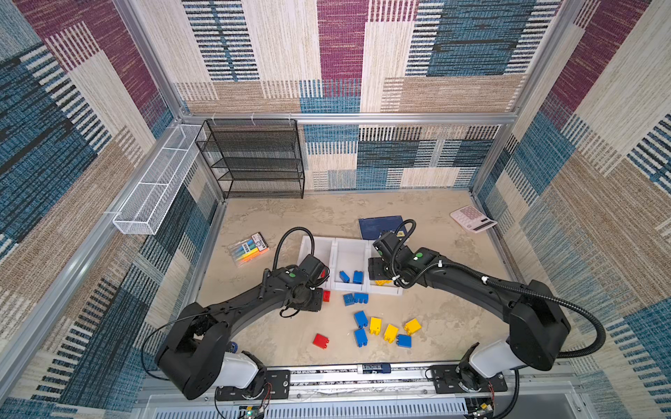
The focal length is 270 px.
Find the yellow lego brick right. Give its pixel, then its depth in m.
(413, 326), 0.828 m
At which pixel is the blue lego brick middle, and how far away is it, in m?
(360, 317), 0.856 m
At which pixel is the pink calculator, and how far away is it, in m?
(476, 221), 1.088 m
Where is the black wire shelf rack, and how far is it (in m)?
(246, 157), 1.112 m
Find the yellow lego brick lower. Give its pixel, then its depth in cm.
(391, 331), 81.1 cm
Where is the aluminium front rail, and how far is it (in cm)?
(405, 386), 74.8 cm
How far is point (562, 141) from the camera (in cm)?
77.4
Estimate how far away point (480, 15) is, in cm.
73.8
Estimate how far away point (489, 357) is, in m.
0.587
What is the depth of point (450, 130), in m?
1.039
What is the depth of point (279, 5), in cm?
70.5
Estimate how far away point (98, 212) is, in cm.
63.1
